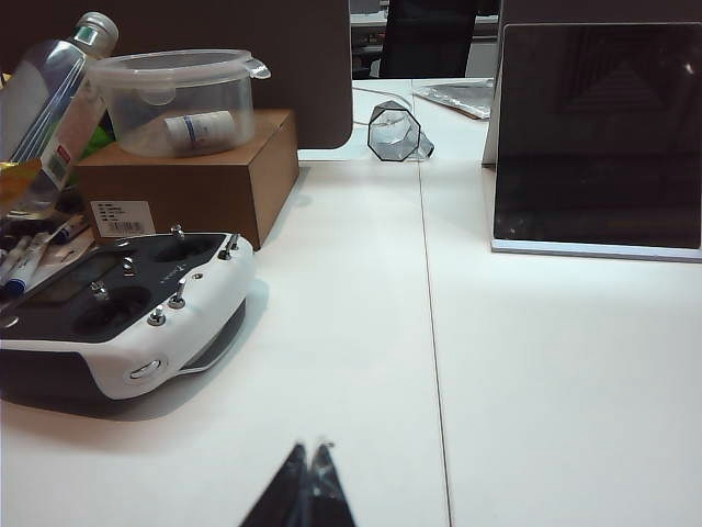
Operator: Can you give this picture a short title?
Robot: Remote controller on a white desk
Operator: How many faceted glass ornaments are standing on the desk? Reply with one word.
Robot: One
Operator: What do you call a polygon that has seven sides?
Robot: A seven-sided polygon is called a heptagon.
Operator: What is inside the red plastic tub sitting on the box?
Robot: The tub is actually clear, and it holds a small white cylinder with a label.
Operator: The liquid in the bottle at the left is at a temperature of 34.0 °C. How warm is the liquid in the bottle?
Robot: The liquid in the bottle is at 34.0 °C.
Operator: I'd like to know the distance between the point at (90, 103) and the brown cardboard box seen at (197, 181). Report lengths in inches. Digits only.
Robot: 6
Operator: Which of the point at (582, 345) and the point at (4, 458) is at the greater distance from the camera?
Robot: point at (582, 345)
